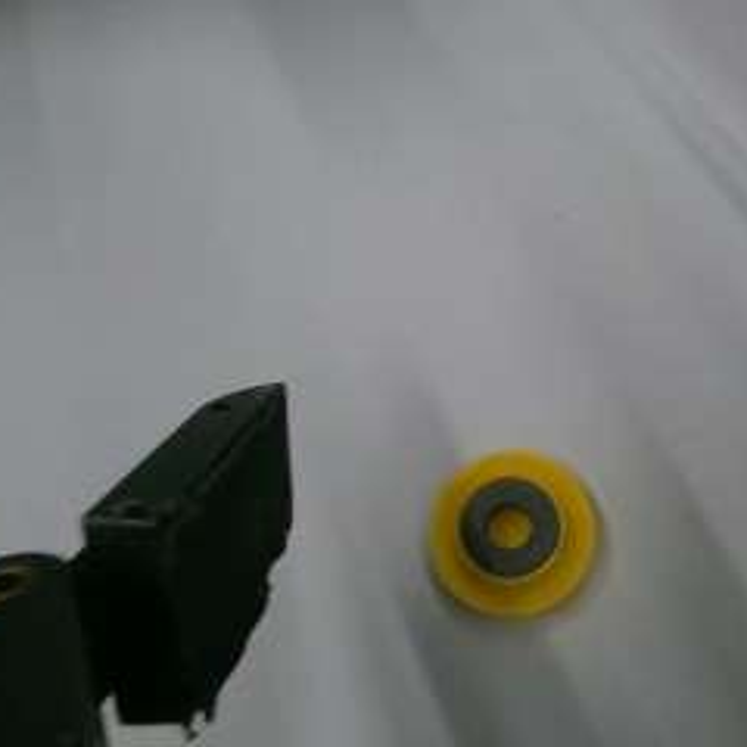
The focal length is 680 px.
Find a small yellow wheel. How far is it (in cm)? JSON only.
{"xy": [515, 521], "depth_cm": 12.6}
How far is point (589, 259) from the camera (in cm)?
15.1
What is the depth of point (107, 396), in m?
0.155
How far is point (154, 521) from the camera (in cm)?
6.2
